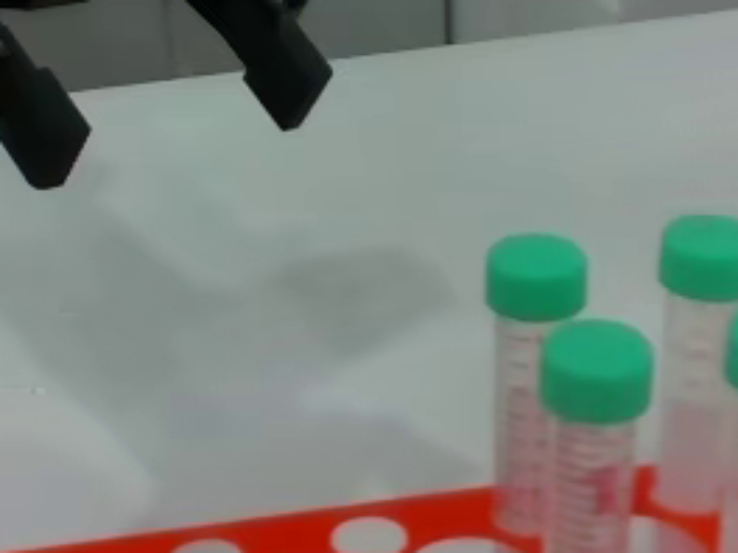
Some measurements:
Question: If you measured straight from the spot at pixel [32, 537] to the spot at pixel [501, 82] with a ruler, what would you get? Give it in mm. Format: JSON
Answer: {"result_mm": 358}

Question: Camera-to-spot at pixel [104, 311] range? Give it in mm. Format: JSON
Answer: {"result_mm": 585}

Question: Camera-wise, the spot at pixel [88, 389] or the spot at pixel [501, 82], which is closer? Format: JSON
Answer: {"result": "spot at pixel [88, 389]"}

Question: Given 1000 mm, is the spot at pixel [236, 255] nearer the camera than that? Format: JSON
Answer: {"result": true}

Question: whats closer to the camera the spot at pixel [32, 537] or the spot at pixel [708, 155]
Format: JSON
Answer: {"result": "spot at pixel [32, 537]"}

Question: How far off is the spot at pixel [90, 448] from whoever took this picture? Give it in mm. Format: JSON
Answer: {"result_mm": 516}

